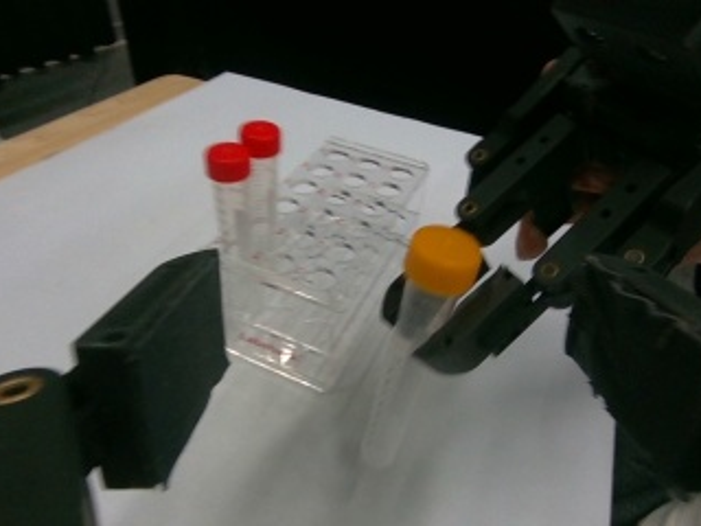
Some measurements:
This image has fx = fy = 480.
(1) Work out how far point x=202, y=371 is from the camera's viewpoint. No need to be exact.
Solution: 4 in
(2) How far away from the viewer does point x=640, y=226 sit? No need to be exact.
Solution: 5 in
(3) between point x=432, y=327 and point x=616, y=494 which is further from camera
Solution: point x=616, y=494
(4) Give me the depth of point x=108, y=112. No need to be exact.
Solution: 22 in
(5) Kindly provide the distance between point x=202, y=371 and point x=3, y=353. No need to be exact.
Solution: 10 in
